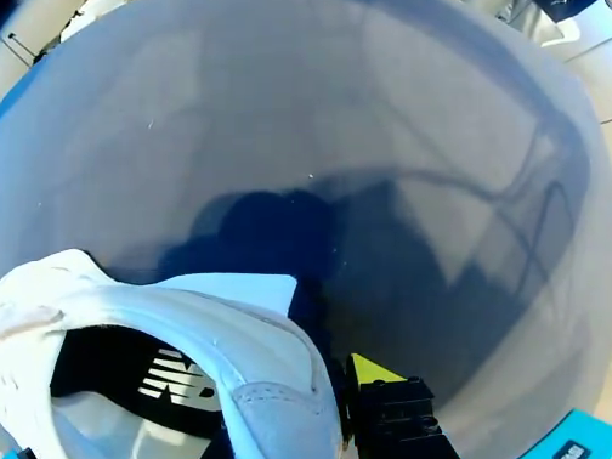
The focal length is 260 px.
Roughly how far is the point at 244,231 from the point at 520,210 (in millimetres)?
221

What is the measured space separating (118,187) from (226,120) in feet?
0.282

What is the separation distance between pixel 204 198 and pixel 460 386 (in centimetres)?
22.9

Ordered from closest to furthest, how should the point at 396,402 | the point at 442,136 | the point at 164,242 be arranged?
the point at 396,402 < the point at 164,242 < the point at 442,136

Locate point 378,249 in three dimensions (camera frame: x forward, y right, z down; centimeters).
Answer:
(15.0, 4.3, 1.2)

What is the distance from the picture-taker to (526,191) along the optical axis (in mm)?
169

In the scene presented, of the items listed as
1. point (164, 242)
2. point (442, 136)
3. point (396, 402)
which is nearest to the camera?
point (396, 402)

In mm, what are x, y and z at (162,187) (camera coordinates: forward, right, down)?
(142, -91, -28)

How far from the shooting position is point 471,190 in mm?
161

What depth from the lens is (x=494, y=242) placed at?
159mm

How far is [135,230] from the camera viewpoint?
0.453 ft

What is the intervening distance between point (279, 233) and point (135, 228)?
0.095m

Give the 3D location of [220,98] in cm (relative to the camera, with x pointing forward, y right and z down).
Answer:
(15.1, -5.9, -8.9)

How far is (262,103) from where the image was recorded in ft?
0.501

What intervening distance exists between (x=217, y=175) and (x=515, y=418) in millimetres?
361

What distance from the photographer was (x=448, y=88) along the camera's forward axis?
17.0 centimetres

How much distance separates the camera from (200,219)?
5.62 inches

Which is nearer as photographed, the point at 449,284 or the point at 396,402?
the point at 396,402

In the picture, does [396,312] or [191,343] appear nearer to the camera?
[191,343]

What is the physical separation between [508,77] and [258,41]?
26.5 centimetres

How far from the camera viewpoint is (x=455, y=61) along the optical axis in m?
0.175

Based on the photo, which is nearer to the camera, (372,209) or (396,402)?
(396,402)

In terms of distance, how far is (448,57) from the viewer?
17.5cm
